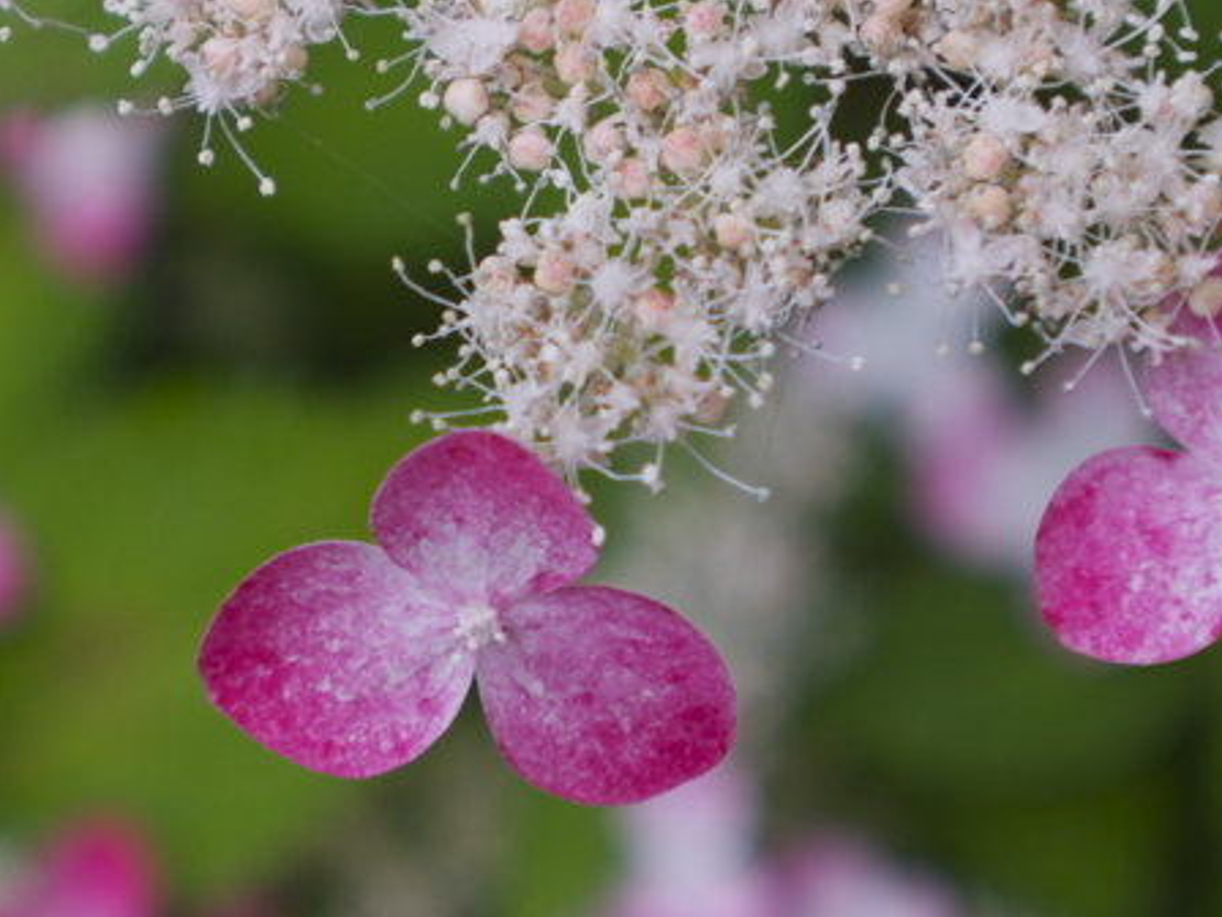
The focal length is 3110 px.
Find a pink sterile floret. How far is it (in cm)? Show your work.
Location: (462, 626)
Endpoints: (227, 604), (729, 680)
Apparent size = sqrt((729 - 227)^2 + (680 - 604)^2) = 508 px
Real size: about 2.3 cm
Distance from the camera = focal length * real size / apparent size = 3110 * 2.3 / 508 = 14.1 cm
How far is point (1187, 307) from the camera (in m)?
0.147
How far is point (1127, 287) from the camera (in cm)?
14.4
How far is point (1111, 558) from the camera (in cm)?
14.5
